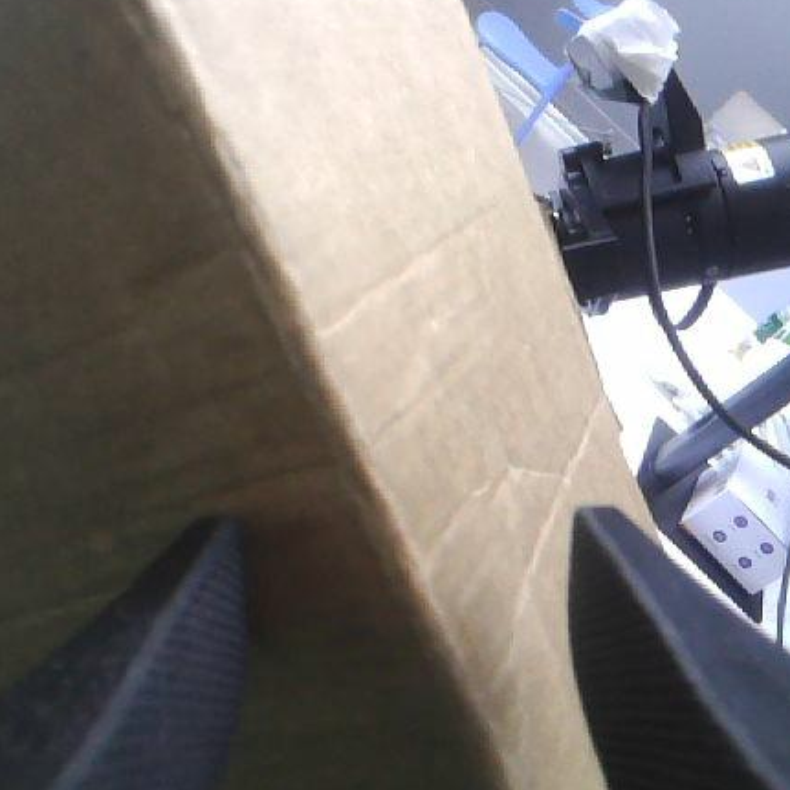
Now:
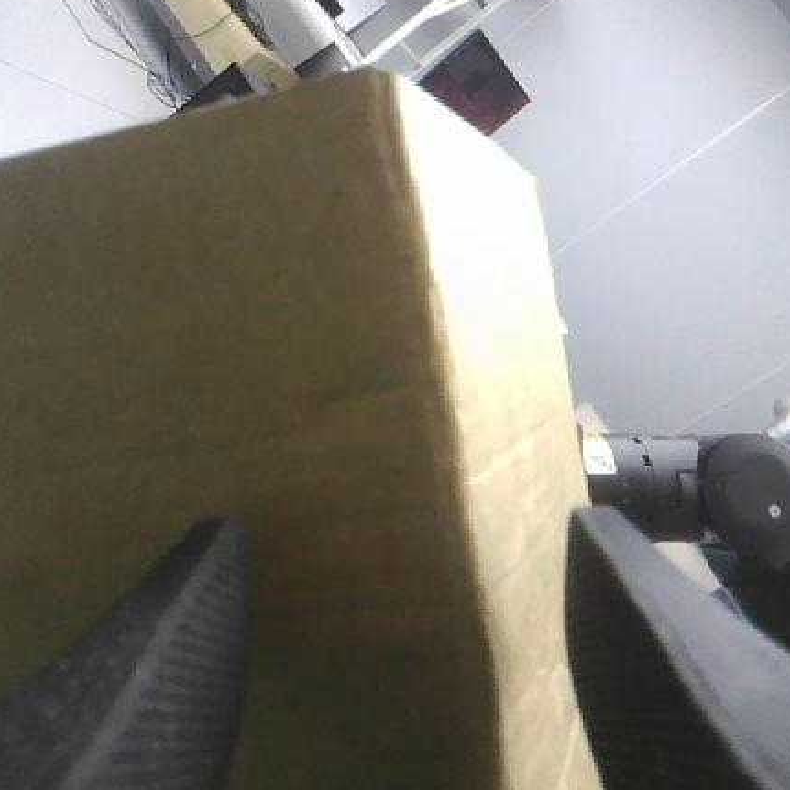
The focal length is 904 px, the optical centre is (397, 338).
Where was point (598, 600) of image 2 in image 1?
on the gripper
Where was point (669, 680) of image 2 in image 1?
on the gripper
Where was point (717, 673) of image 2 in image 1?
on the gripper
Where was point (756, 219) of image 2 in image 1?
out of view
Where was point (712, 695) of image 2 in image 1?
on the gripper
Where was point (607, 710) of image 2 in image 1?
on the gripper
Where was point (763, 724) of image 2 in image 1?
on the gripper
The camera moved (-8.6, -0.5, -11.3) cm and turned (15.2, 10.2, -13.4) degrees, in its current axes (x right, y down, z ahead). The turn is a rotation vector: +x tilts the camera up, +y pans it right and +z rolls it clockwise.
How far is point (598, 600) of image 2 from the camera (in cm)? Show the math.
In image 1: it moves with the camera, so can't triangulate
Depth by eye ~ 10.3 cm
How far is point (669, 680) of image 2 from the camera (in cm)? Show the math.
In image 1: it moves with the camera, so can't triangulate
Depth by eye ~ 8.1 cm
